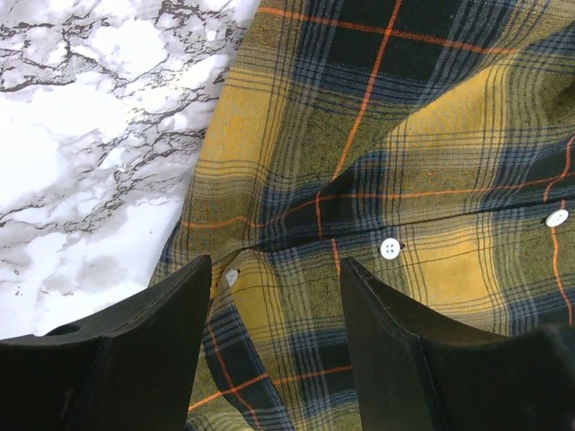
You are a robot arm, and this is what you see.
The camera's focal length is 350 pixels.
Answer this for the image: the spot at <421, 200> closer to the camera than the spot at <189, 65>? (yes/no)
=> no
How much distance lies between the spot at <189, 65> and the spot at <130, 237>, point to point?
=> 0.099 metres
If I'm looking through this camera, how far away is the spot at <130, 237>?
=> 0.199 metres
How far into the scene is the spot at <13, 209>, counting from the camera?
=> 0.182 metres
